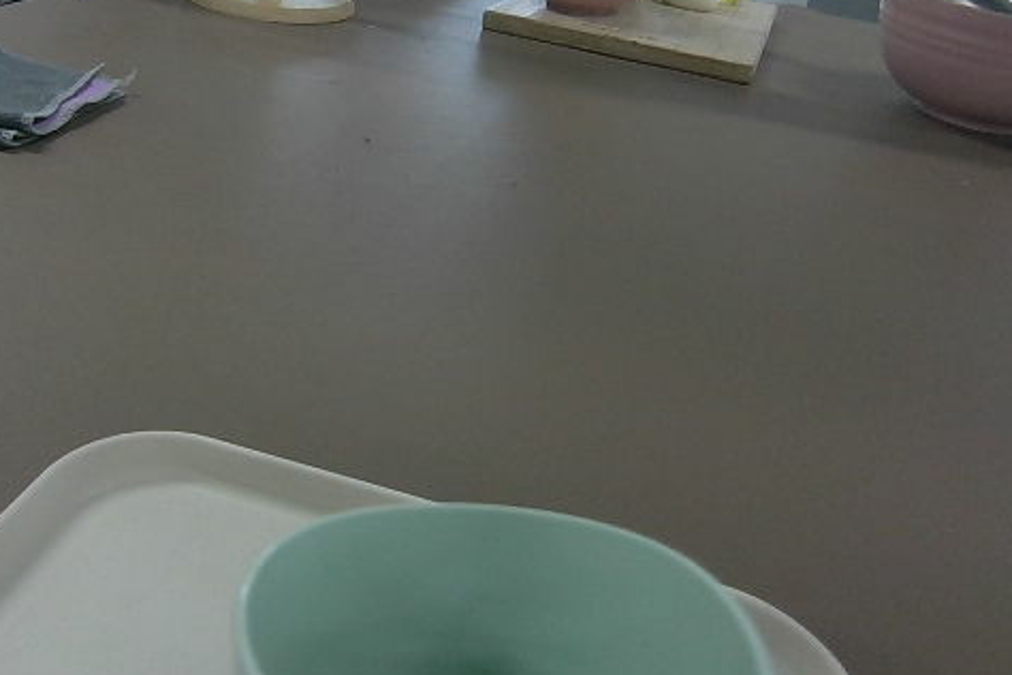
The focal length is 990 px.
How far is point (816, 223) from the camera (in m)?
0.546
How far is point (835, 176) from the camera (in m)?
0.626
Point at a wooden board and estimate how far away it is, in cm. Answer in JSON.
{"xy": [718, 43], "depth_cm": 86.8}
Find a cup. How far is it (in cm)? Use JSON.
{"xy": [413, 626], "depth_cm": 17.4}
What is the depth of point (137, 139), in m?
0.535
